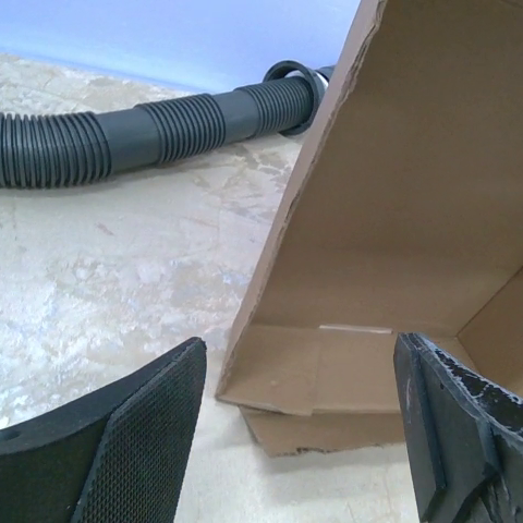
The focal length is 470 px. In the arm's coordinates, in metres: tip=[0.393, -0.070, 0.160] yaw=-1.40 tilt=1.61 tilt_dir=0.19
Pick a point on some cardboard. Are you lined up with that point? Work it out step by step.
Cardboard: pixel (499, 223)
Going straight down, the gripper lands at: (214, 491)
Gap right in the image ~ 0.119 m
Gap up in the image ~ 0.120 m
Image right, in the arm's axes = (cos(yaw), sin(yaw)) = (cos(-1.40), sin(-1.40)) = (0.170, -0.985)
Image up, in the arm's axes = (-sin(yaw), cos(yaw)) = (0.985, 0.170)
Move = gap right * image right + gap up * image up = 0.119 * (0.170, -0.985) + 0.120 * (0.985, 0.170) = (0.138, -0.097) m
Target = tip + move = (0.393, -0.070) + (0.138, -0.097) = (0.531, -0.167) m
Distance to move = sqrt(0.138**2 + (-0.097)**2) = 0.169 m
Lined up (within 0.02 m)? 0.169 >= 0.02, so no
